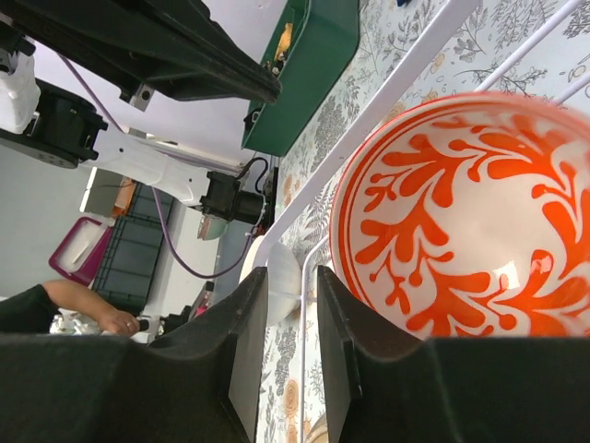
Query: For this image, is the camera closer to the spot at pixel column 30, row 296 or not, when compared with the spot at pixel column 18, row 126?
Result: No
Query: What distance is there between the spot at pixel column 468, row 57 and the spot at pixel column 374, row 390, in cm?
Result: 30.6cm
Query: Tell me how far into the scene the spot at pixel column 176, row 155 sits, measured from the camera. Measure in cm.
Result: 99.6cm
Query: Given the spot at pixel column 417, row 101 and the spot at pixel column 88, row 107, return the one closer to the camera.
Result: The spot at pixel column 417, row 101
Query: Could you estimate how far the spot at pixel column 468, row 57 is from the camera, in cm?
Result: 28.3cm
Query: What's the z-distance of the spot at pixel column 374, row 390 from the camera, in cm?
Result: 5.2cm
